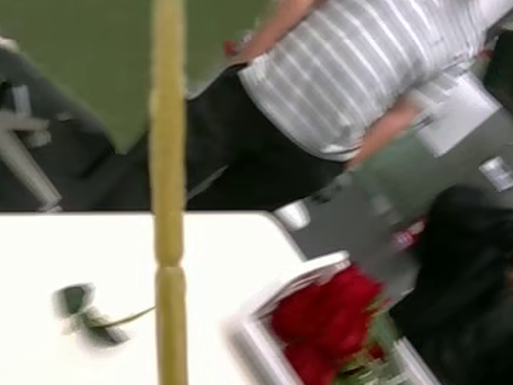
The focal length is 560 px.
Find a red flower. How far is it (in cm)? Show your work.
Position in the image: (311, 368)
Edges: (300, 377), (325, 359)
Apparent size = √((325 − 300)² + (377 − 359)²) = 31 px
Actual size ≈ 4.2 cm
Distance = focal length × actual size / apparent size = 560 × 4.2 / 31 = 75.9 cm
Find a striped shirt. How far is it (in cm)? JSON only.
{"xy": [390, 14], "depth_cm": 119.1}
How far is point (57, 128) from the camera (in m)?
2.265
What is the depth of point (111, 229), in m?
0.708
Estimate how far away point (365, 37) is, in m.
1.205
